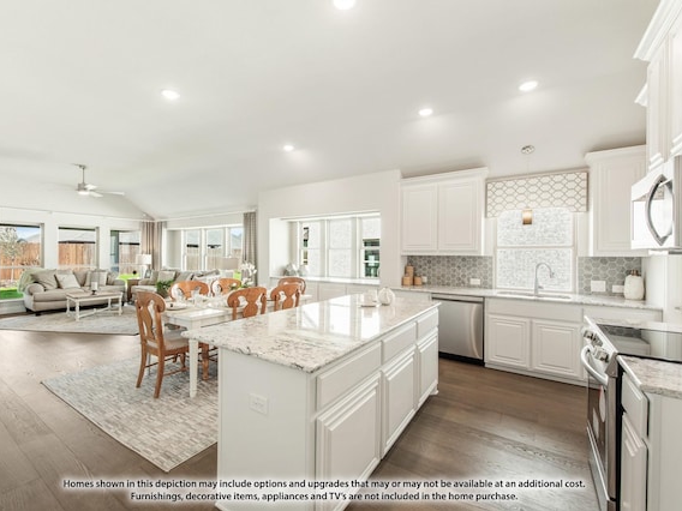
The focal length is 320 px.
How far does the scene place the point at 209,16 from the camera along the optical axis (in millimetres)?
2026

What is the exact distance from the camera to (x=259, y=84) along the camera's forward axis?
9.51 feet

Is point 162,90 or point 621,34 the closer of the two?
point 621,34

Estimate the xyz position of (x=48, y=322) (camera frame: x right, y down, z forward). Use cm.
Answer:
(-571, 130, 588)

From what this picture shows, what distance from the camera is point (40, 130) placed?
3.99 metres

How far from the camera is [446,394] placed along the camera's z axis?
323 cm

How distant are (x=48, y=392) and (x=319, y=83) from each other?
3.95 meters

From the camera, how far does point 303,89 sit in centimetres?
301

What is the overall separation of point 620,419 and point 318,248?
544 centimetres

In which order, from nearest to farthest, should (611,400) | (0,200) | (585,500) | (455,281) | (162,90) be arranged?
(611,400) → (585,500) → (162,90) → (455,281) → (0,200)

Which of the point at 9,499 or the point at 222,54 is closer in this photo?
the point at 9,499

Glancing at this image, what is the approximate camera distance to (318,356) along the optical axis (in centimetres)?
146

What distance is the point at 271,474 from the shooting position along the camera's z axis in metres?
1.52

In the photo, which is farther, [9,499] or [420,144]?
[420,144]

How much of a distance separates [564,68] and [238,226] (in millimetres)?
7036

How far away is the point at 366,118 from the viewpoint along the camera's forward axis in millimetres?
3736

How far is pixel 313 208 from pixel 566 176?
3.66m

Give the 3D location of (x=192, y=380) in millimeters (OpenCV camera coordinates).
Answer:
(-1422, 1196, 2953)

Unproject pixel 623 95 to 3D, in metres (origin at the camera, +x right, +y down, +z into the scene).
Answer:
(2.61, -1.49, 3.11)

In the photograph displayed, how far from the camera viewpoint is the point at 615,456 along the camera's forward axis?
1516 millimetres

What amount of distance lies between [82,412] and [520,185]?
17.5ft

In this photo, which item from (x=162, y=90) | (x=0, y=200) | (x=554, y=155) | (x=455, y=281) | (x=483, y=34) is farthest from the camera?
(x=0, y=200)

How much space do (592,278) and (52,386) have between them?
6.12 m
